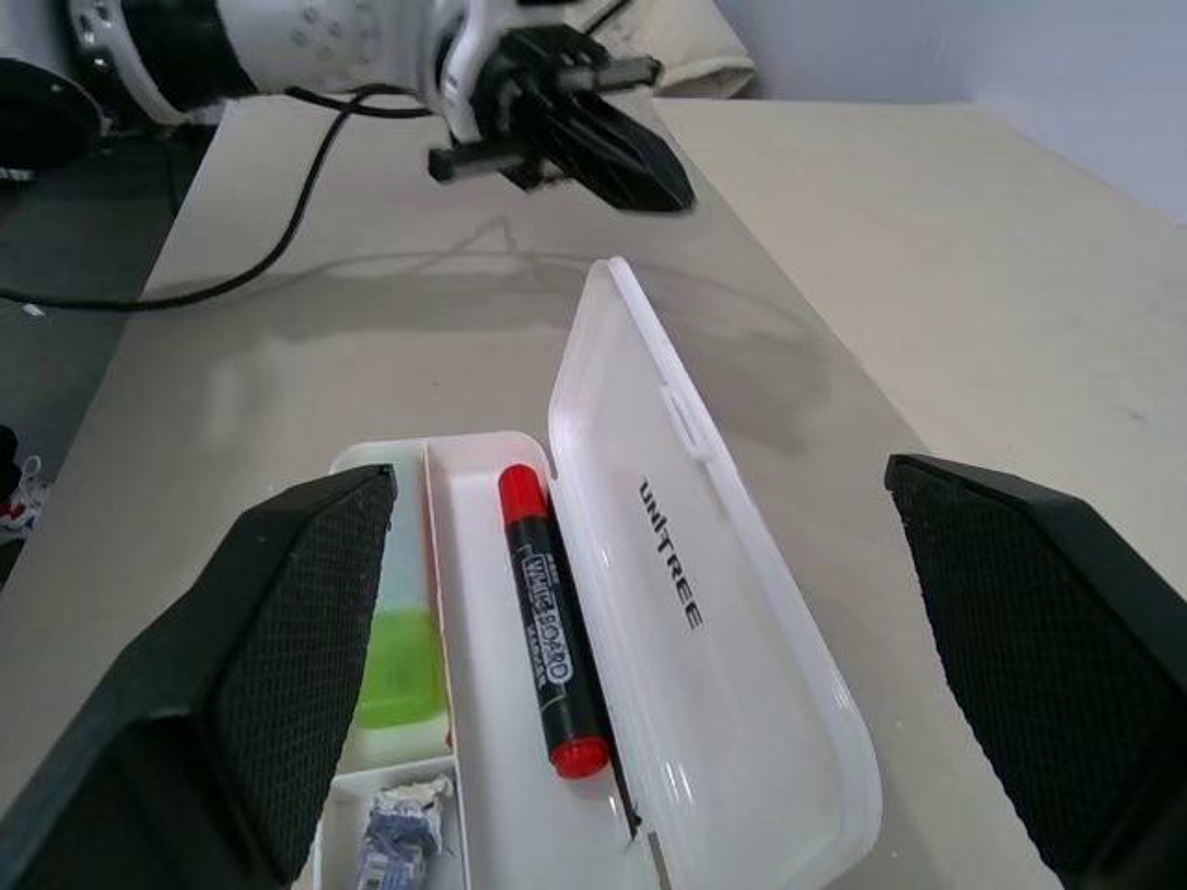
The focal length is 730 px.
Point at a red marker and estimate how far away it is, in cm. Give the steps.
Location: (542, 614)
Edges: (525, 627), (574, 616)
Apparent size = √((574 - 525)² + (627 - 616)²) = 50 px
Physical size ≈ 1.7 cm
Depth = focal length · physical size / apparent size = 730 · 1.7 / 50 = 24.8 cm
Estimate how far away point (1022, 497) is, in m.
0.075
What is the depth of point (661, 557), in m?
0.212
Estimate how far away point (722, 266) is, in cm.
47.5
